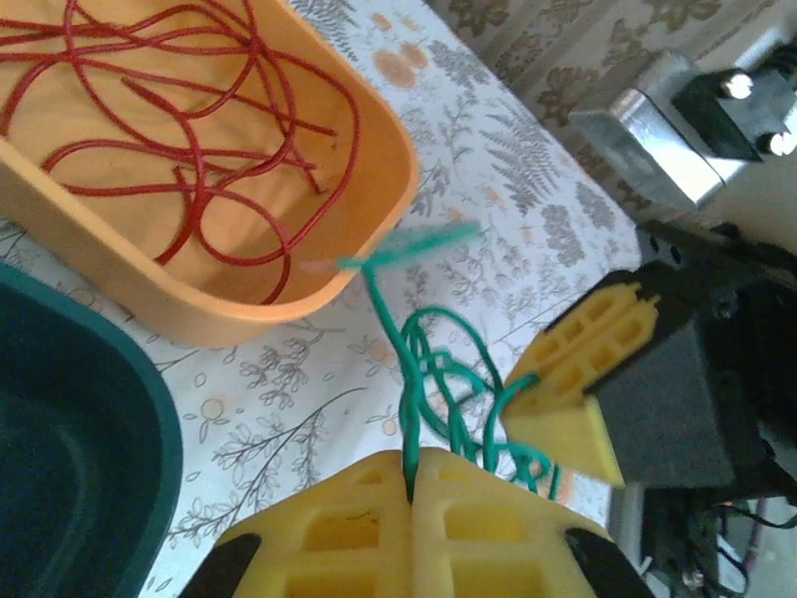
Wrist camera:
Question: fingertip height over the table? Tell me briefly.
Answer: The drop is 133 mm.

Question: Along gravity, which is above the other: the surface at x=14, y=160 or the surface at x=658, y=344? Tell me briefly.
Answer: It's the surface at x=658, y=344.

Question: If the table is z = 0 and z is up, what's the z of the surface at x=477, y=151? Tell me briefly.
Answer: It's 0 mm up.

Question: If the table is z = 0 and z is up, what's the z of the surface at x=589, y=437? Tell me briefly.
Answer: It's 123 mm up.

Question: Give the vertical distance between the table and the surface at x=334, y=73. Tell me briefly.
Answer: Its height is 60 mm.

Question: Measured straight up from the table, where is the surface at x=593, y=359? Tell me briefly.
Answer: Its height is 128 mm.

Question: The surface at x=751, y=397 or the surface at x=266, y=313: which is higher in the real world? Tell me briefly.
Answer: The surface at x=751, y=397 is higher.

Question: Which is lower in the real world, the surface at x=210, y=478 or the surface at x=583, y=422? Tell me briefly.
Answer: The surface at x=210, y=478 is lower.

